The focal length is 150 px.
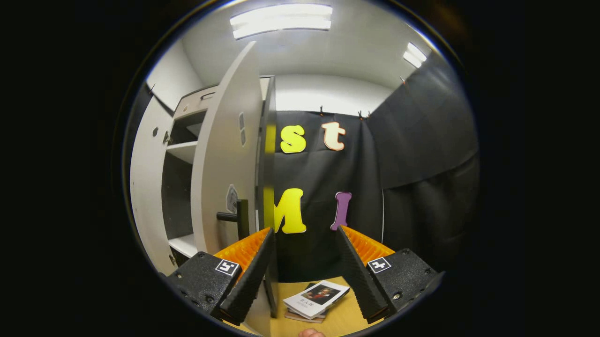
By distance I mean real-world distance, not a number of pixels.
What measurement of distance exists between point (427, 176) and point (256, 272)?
2.838 feet

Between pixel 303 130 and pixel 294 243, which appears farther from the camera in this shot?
pixel 303 130

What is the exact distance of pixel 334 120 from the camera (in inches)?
43.12

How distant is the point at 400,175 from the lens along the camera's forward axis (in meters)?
0.803

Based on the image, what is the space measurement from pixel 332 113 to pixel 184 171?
114.4 centimetres

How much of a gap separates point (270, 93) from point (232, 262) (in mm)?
482

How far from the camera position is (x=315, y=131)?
1029mm

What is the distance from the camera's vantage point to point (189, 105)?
435 mm

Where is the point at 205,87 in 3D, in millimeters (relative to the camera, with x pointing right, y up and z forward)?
(-444, 442, 461)

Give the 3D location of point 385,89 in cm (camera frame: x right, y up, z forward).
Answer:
(115.2, 127.7, 146.6)

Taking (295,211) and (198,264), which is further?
(295,211)

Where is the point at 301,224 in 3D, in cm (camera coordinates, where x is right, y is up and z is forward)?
(0.3, -35.7, 82.5)

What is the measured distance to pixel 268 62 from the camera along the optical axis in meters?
1.347

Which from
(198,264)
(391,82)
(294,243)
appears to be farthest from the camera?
(391,82)

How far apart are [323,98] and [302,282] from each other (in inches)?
69.50

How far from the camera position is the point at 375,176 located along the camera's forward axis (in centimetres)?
101.5

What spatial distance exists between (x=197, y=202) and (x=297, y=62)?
6.663 feet

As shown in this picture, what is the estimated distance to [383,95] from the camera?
1.402m

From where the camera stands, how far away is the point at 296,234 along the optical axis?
82.6 cm

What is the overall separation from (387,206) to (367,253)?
103.6cm

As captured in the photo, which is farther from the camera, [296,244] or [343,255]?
[296,244]

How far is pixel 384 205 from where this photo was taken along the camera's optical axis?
955mm

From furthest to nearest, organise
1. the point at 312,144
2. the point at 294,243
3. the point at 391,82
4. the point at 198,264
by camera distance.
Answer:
the point at 391,82 → the point at 312,144 → the point at 294,243 → the point at 198,264
